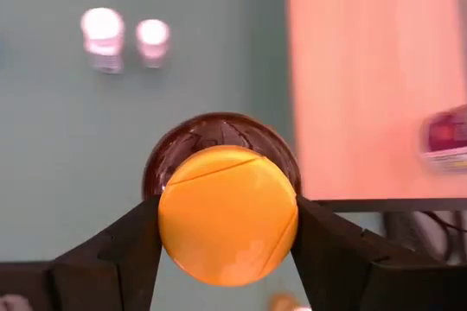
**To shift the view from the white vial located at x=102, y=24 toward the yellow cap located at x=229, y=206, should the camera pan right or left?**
right

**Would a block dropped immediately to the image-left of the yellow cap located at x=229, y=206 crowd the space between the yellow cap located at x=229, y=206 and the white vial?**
yes

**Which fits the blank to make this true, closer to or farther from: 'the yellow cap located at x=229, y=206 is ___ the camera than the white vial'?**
closer to

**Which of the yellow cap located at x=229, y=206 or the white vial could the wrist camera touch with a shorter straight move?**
the yellow cap

